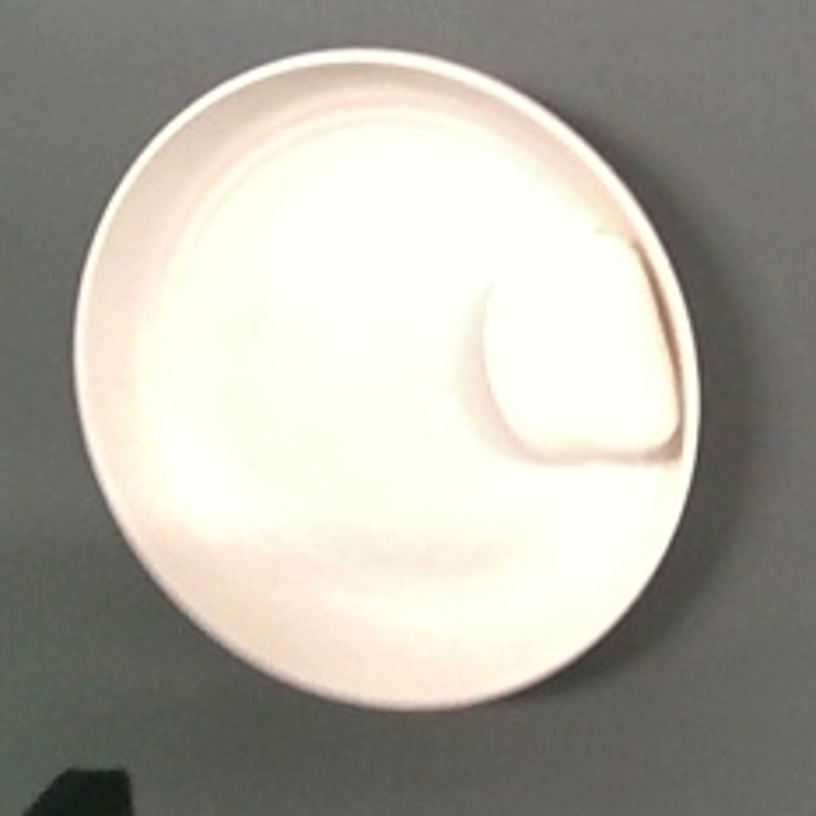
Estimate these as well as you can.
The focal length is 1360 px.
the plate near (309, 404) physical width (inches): 7.6
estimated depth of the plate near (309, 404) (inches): 16.6
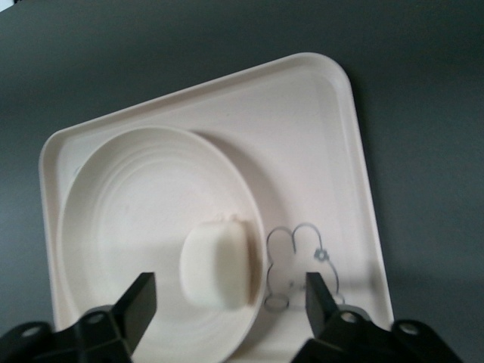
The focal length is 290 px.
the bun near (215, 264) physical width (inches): 2.2
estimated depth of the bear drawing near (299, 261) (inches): 8.4
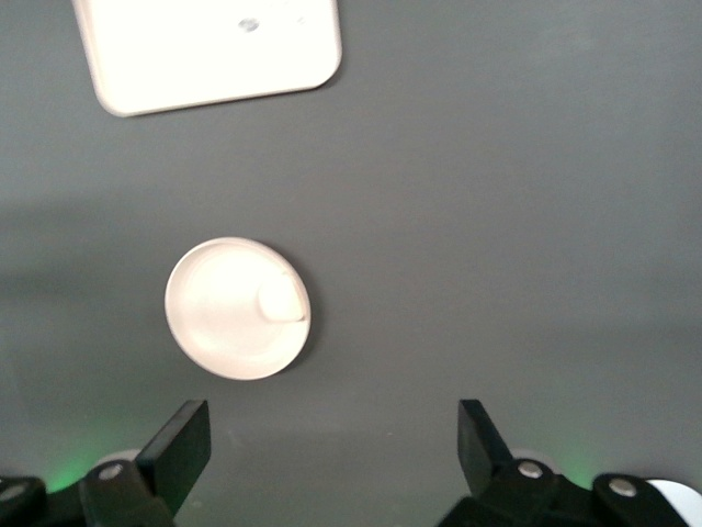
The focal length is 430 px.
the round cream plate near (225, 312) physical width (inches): 7.7
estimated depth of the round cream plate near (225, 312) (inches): 22.8
